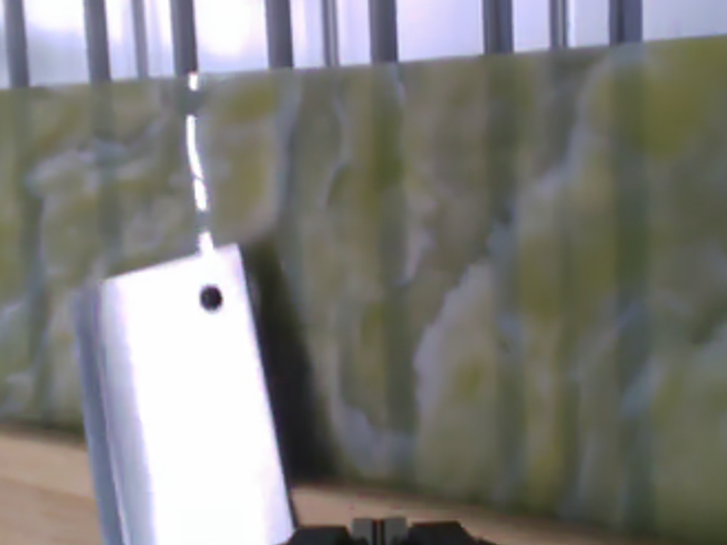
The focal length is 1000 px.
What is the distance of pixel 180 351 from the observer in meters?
0.362

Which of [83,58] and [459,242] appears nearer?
[459,242]

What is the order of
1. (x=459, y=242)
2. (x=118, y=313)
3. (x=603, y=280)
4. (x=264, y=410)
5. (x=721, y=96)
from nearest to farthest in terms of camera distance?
(x=721, y=96) < (x=603, y=280) < (x=459, y=242) < (x=264, y=410) < (x=118, y=313)

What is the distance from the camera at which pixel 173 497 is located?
36.4cm

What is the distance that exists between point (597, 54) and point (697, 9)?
31 millimetres

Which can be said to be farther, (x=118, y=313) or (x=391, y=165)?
(x=118, y=313)

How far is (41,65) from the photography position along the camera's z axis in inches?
15.70

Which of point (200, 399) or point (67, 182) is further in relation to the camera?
point (67, 182)

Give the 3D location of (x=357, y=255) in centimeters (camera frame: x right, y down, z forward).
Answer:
(-0.2, -0.6, 34.3)

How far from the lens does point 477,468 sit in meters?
0.331

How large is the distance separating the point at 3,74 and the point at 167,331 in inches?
5.18

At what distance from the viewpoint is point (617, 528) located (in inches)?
12.24

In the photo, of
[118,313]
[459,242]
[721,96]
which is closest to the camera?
[721,96]

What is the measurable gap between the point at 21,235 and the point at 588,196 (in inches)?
9.19

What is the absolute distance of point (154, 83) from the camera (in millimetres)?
373

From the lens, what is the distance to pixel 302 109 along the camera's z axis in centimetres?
34.7

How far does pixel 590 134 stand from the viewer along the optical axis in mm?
303

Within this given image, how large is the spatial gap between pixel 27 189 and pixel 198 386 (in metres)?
0.116

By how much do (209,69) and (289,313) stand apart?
0.093m

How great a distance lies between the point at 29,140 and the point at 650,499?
0.270 metres

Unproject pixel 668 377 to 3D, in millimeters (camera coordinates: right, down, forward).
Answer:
(92, 32, 300)

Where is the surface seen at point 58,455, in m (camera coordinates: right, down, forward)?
(-0.117, 0.070, 0.391)

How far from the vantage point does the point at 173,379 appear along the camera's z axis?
0.364m
